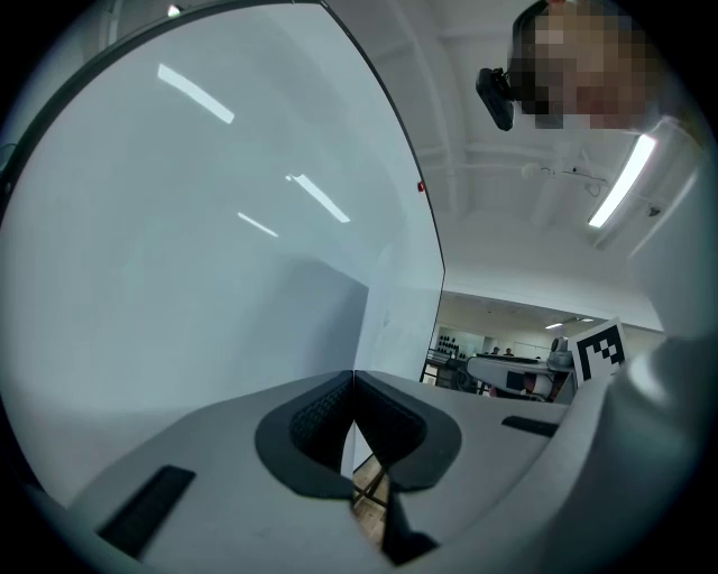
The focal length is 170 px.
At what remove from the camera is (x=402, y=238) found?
1.090 feet

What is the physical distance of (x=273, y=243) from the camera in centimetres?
12.1

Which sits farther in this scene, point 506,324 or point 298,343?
point 506,324

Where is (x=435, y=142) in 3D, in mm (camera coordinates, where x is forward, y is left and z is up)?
(1695, -997, 1867)

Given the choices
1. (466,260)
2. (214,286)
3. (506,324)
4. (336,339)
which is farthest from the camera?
(506,324)

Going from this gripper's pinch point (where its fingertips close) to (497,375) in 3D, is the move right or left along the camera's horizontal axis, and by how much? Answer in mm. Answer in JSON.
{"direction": "right", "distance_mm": 149}

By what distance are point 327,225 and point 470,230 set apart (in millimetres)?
3235

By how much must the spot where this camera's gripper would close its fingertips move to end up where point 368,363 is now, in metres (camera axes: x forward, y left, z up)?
(0.166, -0.008, -0.080)

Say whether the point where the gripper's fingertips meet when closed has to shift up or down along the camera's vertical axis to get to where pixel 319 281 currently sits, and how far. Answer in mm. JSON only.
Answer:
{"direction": "up", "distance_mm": 58}

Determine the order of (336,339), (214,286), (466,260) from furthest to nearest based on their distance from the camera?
(466,260) → (336,339) → (214,286)

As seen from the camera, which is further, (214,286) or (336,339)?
(336,339)

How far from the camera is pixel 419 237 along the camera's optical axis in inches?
16.96

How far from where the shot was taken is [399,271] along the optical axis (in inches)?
13.35

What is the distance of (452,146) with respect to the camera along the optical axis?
1.61 m

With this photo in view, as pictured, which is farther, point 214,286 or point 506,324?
point 506,324

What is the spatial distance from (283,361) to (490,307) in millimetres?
6297

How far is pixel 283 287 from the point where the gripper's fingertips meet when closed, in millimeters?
91

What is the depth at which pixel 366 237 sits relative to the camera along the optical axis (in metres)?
0.23

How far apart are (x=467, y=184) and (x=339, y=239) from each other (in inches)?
110.53

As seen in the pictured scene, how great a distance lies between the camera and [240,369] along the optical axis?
106 mm

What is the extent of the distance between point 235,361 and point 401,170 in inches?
15.37

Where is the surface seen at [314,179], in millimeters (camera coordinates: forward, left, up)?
(142, 42, 101)

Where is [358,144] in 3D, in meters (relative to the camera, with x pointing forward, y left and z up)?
(0.184, 0.001, 0.188)

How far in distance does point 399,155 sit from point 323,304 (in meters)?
0.33

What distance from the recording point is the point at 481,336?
4.88m

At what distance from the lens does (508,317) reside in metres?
4.30

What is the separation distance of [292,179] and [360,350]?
234 mm
